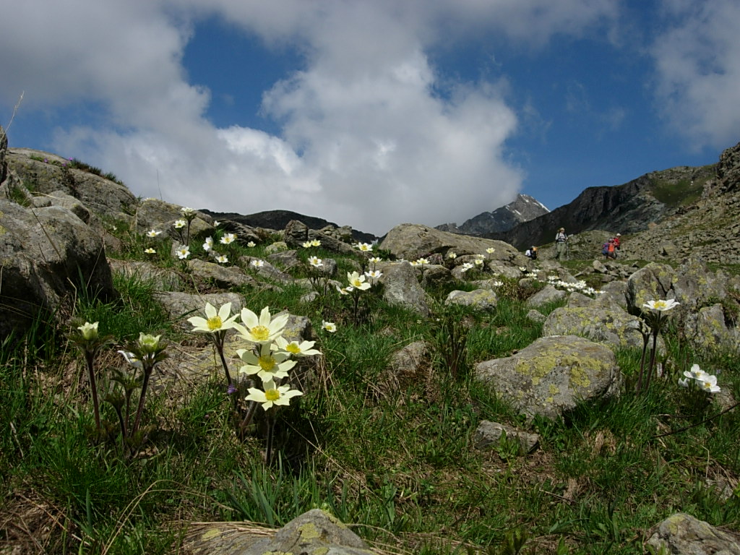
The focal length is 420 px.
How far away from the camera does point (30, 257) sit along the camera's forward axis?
3127 millimetres

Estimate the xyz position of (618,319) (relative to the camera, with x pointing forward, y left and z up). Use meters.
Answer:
(5.86, -3.47, -0.59)

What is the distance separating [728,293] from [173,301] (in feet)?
30.3

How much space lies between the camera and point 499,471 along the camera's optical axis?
3158mm

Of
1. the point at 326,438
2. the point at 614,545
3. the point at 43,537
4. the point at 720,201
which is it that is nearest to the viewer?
the point at 43,537

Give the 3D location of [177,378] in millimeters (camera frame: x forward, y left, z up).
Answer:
(3102, 1422, -744)

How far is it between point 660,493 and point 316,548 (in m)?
2.76

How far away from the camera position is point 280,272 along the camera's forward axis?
25.2 ft

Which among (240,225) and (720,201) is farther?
(720,201)

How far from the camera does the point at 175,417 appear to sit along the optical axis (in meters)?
2.79

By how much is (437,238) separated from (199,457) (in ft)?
47.7

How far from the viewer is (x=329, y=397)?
3.38 meters

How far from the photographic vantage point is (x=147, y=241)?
7.38 metres

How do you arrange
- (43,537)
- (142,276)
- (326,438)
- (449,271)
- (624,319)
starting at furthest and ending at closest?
1. (449,271)
2. (624,319)
3. (142,276)
4. (326,438)
5. (43,537)

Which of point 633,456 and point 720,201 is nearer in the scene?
point 633,456

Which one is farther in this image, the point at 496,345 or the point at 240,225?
the point at 240,225

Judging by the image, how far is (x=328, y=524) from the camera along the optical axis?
1.80 meters

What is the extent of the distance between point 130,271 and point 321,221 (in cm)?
6966

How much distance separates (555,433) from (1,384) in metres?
4.00

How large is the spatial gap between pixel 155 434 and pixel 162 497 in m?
0.49

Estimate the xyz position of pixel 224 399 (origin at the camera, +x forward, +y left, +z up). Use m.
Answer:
(2.98, 1.03, -0.86)

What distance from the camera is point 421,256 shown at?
14.9m

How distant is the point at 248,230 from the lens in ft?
43.2
